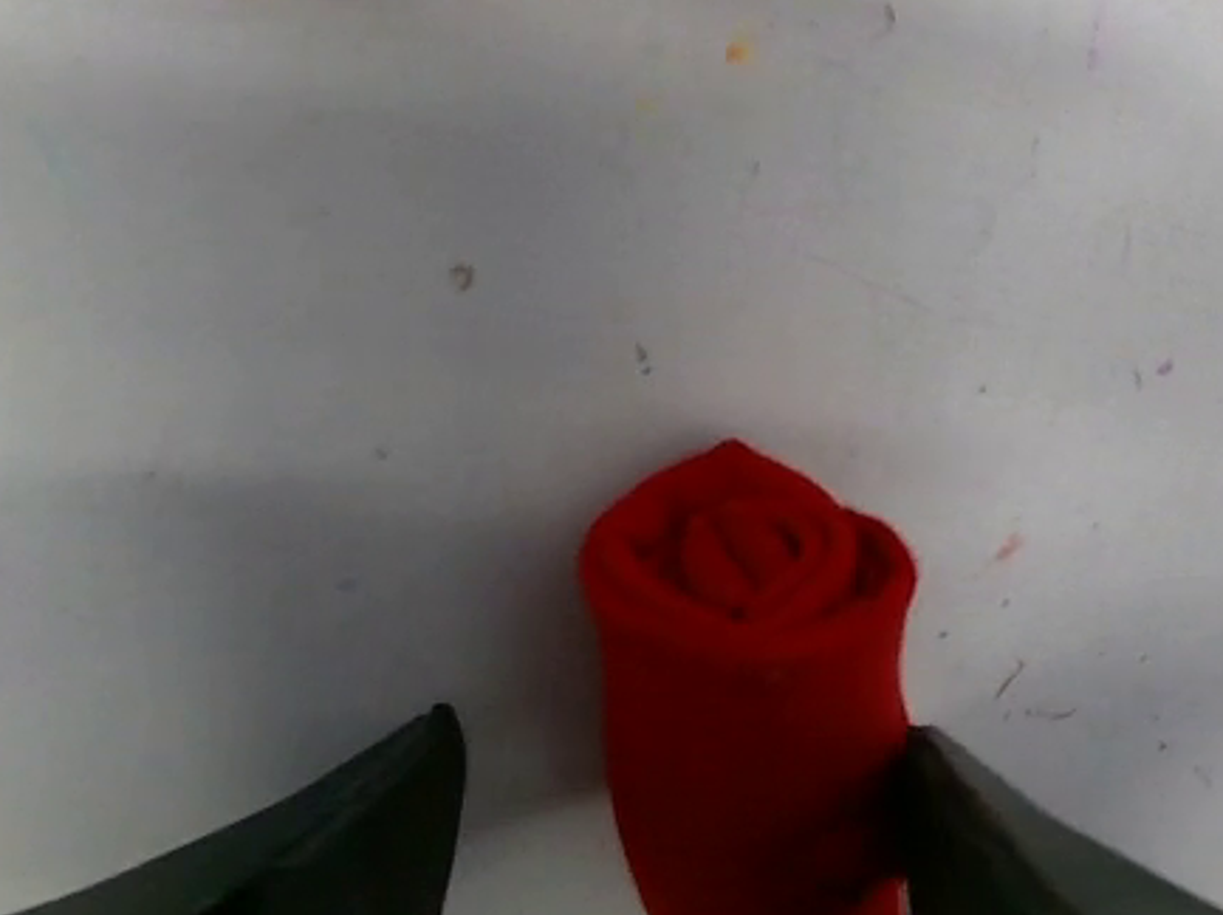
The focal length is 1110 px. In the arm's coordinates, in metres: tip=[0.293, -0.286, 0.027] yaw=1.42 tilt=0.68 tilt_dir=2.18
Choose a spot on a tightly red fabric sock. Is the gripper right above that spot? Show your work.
Tightly red fabric sock: pixel (747, 600)
Where the gripper would land: (678, 745)
Offset right in the picture ≈ 0.003 m
Offset up in the picture ≈ 0.025 m
Picture right, in the arm's axes = (cos(yaw), sin(yaw)) = (cos(1.42), sin(1.42)) = (0.150, 0.989)
Picture up, in the arm's axes = (-sin(yaw), cos(yaw)) = (-0.989, 0.150)
Move = offset right × picture right + offset up × picture up = 0.003 × (0.150, 0.989) + 0.025 × (-0.989, 0.150) = (-0.024, 0.007) m
New position = tip + move = (0.293, -0.286) + (-0.024, 0.007) = (0.269, -0.279) m
Length of the move = √((-0.024)² + 0.007²) = 0.025 m
Lined up (within 0.02 m)? 0.025 ≥ 0.02, so no
